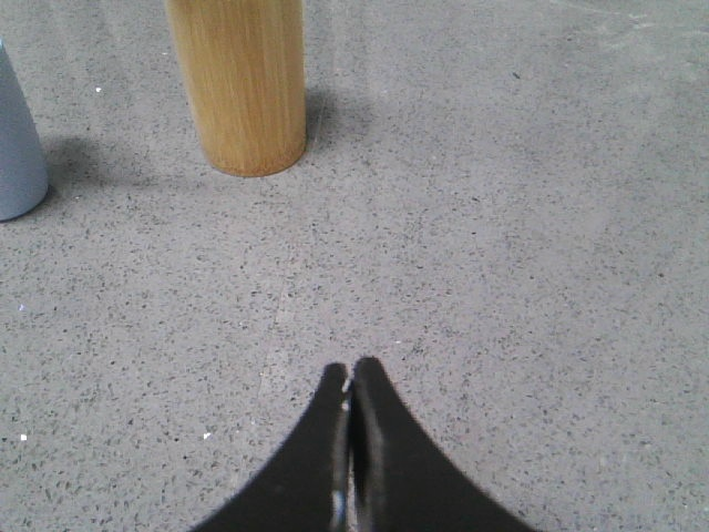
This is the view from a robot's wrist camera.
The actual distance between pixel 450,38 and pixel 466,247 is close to 28.0 cm.
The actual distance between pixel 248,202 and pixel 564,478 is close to 25.3 cm.
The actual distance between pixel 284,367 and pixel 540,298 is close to 15.8 cm.
